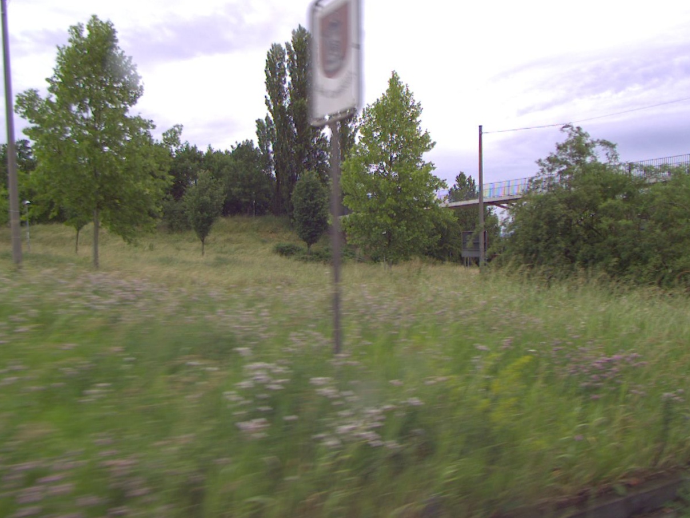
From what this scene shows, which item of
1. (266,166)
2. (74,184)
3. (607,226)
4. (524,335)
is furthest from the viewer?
(266,166)

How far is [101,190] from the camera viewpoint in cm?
2561

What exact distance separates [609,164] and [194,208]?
3863cm

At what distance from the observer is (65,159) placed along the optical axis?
78.7ft

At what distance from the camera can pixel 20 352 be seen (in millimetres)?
3832

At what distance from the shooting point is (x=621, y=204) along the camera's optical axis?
11.8 metres

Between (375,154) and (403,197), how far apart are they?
324cm

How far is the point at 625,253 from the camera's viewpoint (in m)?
11.8

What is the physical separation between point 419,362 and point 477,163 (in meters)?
36.9

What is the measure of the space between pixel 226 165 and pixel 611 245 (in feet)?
195

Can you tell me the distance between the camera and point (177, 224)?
195ft

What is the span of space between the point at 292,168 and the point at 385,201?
30.7m

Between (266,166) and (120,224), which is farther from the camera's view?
(266,166)

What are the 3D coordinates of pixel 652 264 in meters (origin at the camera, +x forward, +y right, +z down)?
(11.79, 6.23, 0.11)

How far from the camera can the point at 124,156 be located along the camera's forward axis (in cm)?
3042

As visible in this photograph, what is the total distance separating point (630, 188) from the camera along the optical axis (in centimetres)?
1208

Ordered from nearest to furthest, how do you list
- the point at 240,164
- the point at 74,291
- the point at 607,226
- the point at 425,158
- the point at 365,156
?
the point at 74,291, the point at 607,226, the point at 425,158, the point at 365,156, the point at 240,164

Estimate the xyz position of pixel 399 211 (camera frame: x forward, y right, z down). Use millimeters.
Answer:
(37981, 3601, -3037)

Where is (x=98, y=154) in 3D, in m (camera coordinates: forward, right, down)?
(23.85, -10.65, -4.33)

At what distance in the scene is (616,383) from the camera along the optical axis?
3830 millimetres

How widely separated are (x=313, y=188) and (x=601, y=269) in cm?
4127

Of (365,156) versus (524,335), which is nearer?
(524,335)

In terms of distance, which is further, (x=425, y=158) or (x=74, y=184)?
(x=425, y=158)
